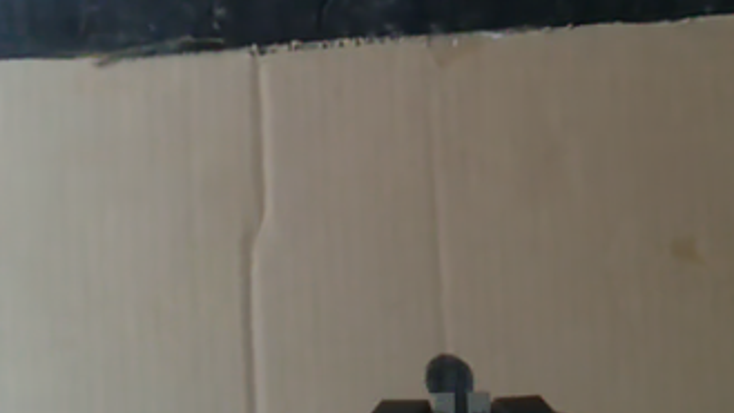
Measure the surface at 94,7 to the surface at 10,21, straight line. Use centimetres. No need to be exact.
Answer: The actual distance between the surface at 94,7 and the surface at 10,21 is close to 4 centimeters.
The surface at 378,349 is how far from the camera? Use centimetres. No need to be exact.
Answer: The distance between the lens and the surface at 378,349 is 46 centimeters.
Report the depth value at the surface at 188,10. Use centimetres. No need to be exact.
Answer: In camera coordinates, the surface at 188,10 has a depth of 47 centimeters.
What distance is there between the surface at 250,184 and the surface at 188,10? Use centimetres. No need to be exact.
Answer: Between the surface at 250,184 and the surface at 188,10, the distance is 9 centimeters.
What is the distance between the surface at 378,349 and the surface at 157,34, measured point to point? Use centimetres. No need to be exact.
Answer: The direct distance between the surface at 378,349 and the surface at 157,34 works out to 18 centimeters.
